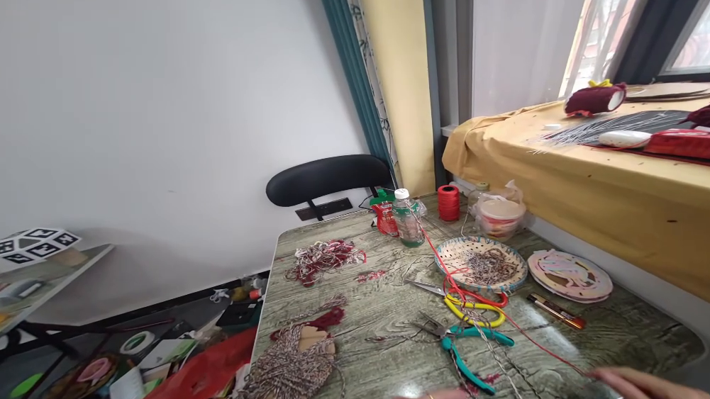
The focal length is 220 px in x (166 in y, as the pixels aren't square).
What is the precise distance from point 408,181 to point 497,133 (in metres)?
0.363

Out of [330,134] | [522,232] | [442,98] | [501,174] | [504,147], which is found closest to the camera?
[504,147]

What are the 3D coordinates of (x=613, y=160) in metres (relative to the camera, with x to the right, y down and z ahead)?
(0.372, -0.076, 0.267)

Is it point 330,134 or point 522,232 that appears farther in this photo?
point 330,134

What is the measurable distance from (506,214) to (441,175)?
387 mm

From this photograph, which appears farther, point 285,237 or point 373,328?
point 285,237

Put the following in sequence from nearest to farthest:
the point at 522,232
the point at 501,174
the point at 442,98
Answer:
the point at 501,174 < the point at 522,232 < the point at 442,98

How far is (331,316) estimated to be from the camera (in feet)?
1.537

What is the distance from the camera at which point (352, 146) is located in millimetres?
907

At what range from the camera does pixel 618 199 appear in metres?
0.263

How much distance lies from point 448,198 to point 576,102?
41.2cm

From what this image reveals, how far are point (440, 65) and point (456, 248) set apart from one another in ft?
2.172

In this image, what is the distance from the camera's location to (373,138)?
0.839 metres

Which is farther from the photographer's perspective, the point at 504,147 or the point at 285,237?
the point at 285,237

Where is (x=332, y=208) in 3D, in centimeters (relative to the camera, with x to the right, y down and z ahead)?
(-10.6, 5.7, 114.1)

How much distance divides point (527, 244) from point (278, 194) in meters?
0.810

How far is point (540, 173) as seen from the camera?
1.190 feet

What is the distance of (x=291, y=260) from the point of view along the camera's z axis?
2.191 feet

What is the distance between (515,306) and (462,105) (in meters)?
0.628

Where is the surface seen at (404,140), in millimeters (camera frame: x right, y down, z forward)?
(150, -238, 659)

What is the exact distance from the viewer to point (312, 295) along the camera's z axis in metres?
0.537

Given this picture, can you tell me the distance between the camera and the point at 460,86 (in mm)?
533

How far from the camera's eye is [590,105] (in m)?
0.419
